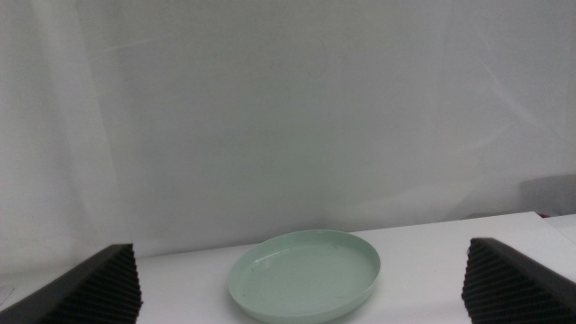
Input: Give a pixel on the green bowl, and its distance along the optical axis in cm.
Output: (306, 275), 50.9 cm
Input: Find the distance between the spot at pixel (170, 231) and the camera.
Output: Roughly 62.2 cm.
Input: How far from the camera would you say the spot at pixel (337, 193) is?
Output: Approximately 61.7 cm.
